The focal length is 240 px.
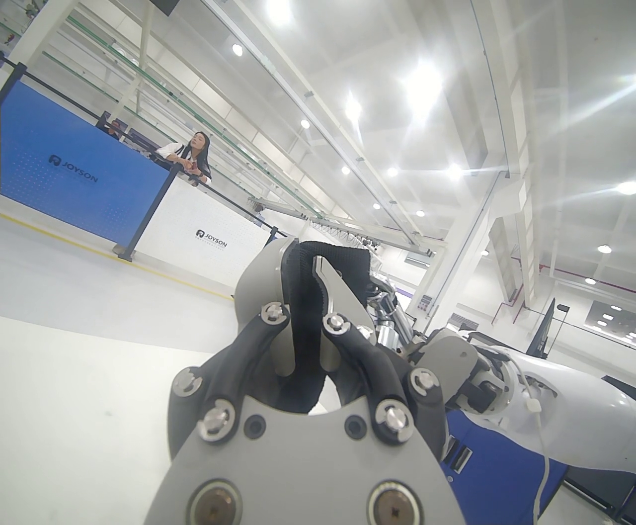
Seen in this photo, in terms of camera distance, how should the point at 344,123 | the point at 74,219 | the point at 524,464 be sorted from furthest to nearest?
1. the point at 344,123
2. the point at 74,219
3. the point at 524,464

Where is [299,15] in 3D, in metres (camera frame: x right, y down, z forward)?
(-0.146, -3.906, 3.519)

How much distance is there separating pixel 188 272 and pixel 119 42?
254.66 inches

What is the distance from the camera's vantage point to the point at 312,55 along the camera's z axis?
407.2 centimetres

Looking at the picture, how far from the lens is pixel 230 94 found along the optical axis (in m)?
6.003

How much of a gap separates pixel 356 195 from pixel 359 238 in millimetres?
1405

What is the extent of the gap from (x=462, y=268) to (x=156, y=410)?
606.6 cm

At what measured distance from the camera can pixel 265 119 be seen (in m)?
6.354

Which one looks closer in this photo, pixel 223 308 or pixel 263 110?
pixel 223 308

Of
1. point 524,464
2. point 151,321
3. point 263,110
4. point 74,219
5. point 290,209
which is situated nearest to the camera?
point 524,464

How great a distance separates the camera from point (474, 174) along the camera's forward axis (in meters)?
4.947

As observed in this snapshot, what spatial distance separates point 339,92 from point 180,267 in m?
4.357

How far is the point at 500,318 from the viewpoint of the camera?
7493 mm

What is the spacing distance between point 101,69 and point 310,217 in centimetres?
719.8

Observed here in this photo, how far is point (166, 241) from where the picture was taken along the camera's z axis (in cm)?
273.4

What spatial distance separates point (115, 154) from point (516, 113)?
5452 millimetres

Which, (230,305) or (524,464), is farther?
(230,305)

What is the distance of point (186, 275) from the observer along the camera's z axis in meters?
3.146

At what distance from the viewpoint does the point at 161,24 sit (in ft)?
15.282

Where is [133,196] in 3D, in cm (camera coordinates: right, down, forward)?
(-182.8, -68.8, 240.9)

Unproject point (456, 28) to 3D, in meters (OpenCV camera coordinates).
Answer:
(1.999, -3.173, 2.925)

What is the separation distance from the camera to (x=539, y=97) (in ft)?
10.622
